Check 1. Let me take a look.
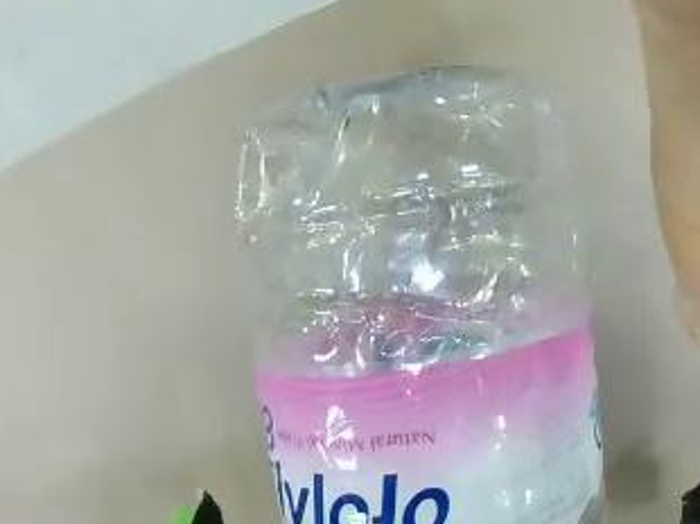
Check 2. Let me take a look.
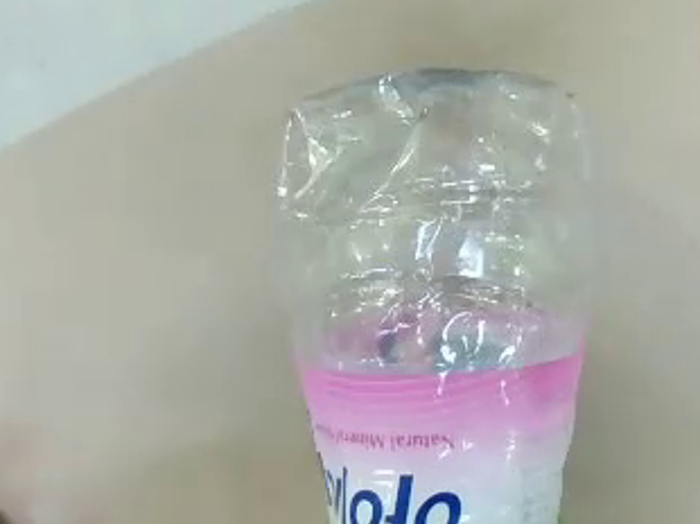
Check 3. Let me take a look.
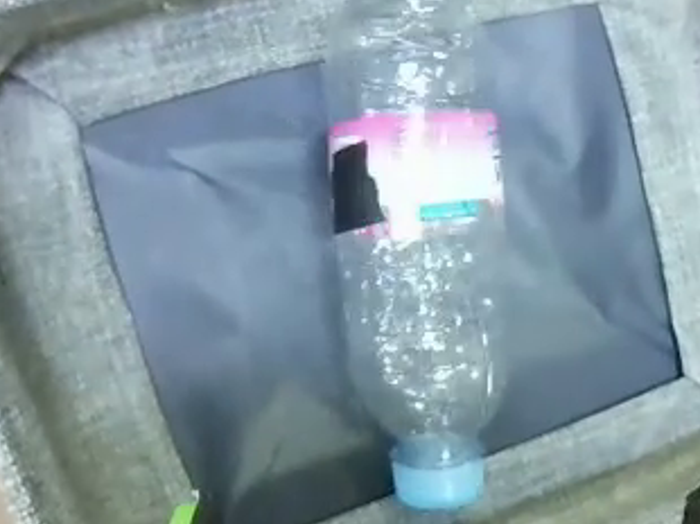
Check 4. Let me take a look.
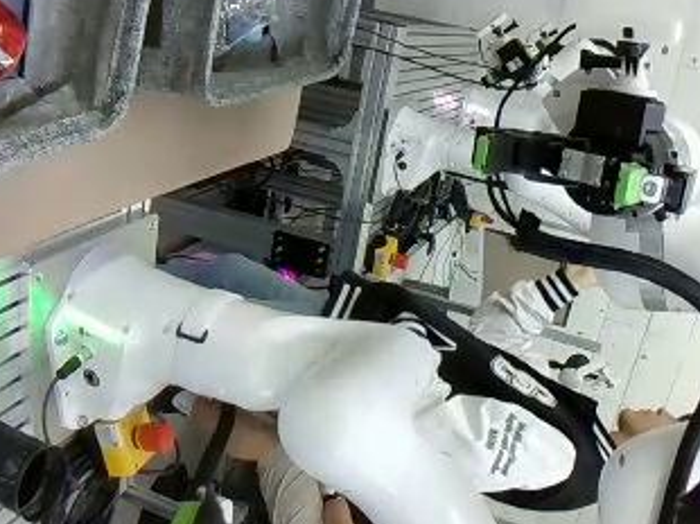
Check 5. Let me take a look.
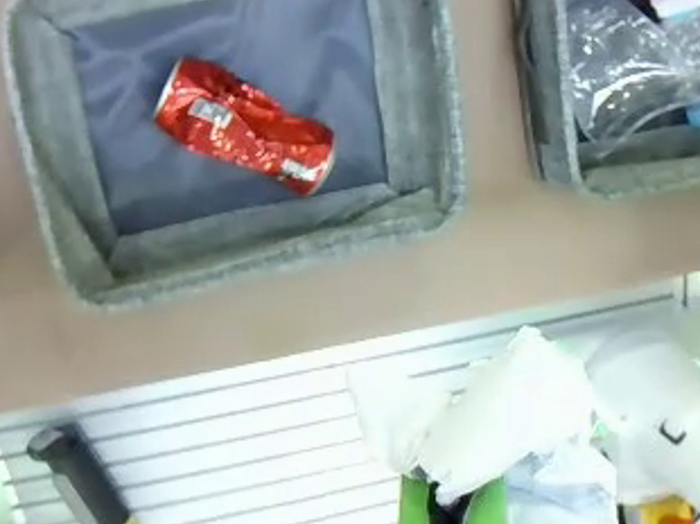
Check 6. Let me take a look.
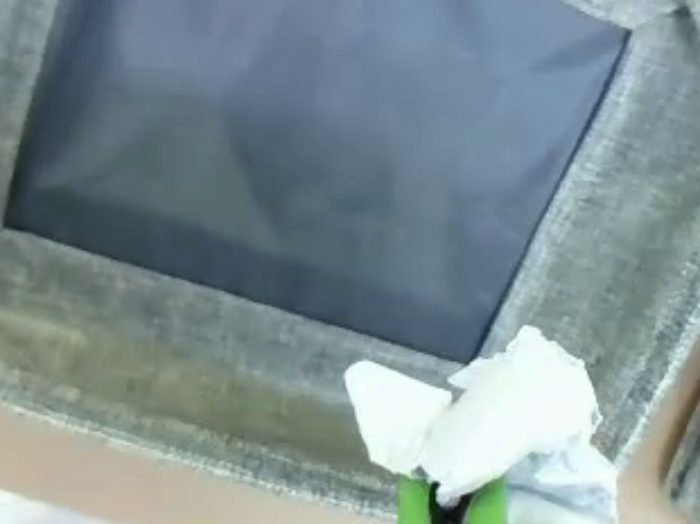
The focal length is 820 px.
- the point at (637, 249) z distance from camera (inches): 12.0
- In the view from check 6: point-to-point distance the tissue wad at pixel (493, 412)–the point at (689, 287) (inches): 6.5
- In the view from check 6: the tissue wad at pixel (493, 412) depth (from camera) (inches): 5.1
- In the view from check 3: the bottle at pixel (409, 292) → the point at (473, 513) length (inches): 3.9
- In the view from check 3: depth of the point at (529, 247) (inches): 11.9
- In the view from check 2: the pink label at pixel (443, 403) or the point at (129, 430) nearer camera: pink label at pixel (443, 403)
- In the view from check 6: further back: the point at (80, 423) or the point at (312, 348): point at (312, 348)
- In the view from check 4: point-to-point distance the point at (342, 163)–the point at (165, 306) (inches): 43.4
